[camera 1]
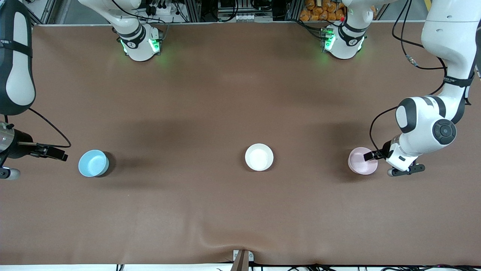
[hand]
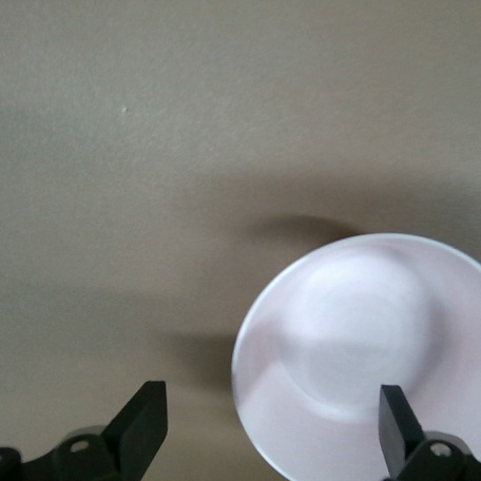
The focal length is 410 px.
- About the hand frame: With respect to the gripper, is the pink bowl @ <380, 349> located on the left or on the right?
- right
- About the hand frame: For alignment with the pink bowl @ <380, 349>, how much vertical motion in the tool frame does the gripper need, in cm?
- up by 1.3 cm
